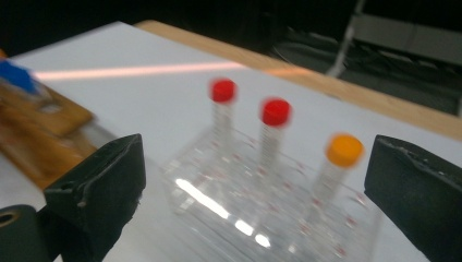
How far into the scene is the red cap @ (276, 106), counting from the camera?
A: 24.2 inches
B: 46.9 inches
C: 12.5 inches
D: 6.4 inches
D
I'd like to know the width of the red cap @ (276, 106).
0.7 inches
